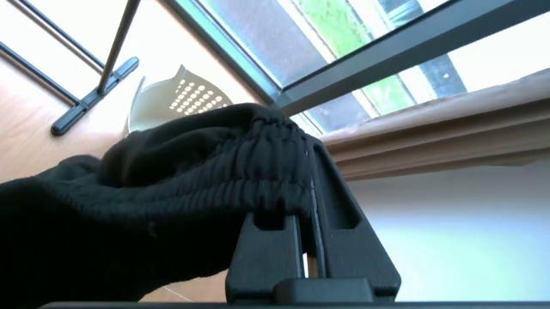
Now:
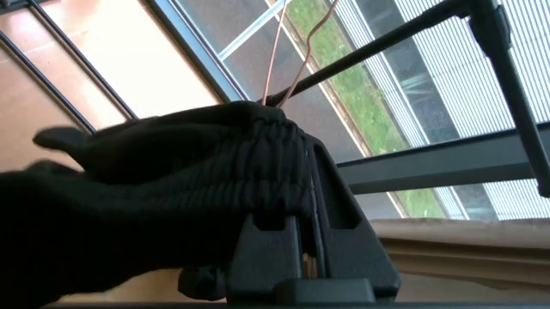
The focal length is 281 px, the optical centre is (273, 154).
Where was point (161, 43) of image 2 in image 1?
out of view
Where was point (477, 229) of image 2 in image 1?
[492, 93]
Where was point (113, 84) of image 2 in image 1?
out of view
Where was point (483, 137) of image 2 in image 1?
out of view
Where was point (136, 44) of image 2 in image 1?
out of view
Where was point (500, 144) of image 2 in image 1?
out of view
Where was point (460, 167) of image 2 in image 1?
[466, 17]
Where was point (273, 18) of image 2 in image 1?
out of view
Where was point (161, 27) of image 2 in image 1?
out of view
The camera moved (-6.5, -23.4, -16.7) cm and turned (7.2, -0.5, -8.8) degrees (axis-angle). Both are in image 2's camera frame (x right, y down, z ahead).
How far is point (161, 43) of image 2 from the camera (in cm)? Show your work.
Match in image 1: out of view, so can't triangulate
Estimated depth: about 122.8 cm
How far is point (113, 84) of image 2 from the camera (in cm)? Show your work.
Match in image 1: out of view, so can't triangulate
Estimated depth: about 110.4 cm
